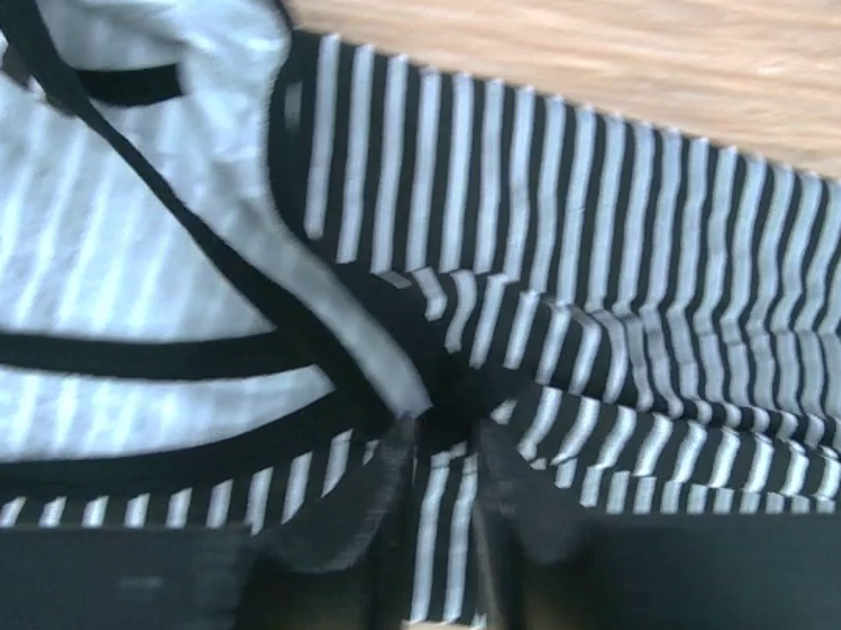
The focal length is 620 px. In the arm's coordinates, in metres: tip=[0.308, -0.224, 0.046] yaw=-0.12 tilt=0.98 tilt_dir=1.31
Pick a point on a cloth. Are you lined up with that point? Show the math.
Cloth: at (727, 325)
Spot straight below the gripper: (432, 432)
Error right in the image ≈ 0.098 m
Error up in the image ≈ 0.034 m
Image right, in the arm's axes = (cos(yaw), sin(yaw)) = (cos(-0.12), sin(-0.12)) = (0.993, -0.120)
Image up, in the arm's axes = (-sin(yaw), cos(yaw)) = (0.120, 0.993)
Move = error right × image right + error up × image up = 0.098 × (0.993, -0.120) + 0.034 × (0.120, 0.993) = (0.101, 0.022) m
Goal = tip + move = (0.308, -0.224) + (0.101, 0.022) = (0.409, -0.202) m
Distance to move = √(0.101² + 0.022²) = 0.103 m
Lined up (within 0.02 m)? 0.103 ≥ 0.02, so no
